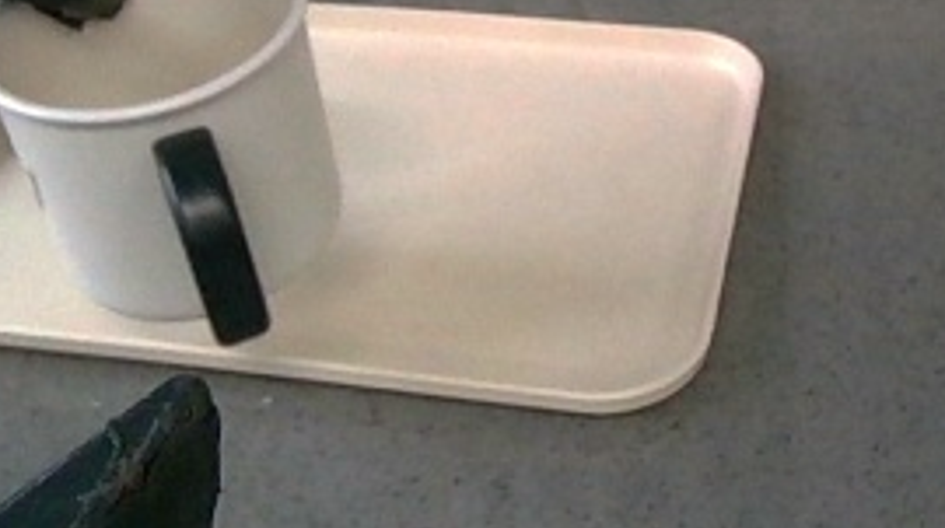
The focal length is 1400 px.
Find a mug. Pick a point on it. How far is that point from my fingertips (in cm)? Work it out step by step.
Where the fingertips would meet: at (793, 424), depth ≈ 10.0 cm
Mug: at (166, 127), depth ≈ 40.2 cm
Ahead = object depth − fingertip depth = 40.2 − 10.0 = 30.2 cm
Right of the fingertips ≈ -15.7 cm
Down from the fingertips ≈ -1.8 cm
Total distance = √(ahead² + right² + down²) = √(30.2² + (-15.7)² + (-1.8)²) = 34.1 cm
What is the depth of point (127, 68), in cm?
45.7
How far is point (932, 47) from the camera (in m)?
0.617
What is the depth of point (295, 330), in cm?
45.6
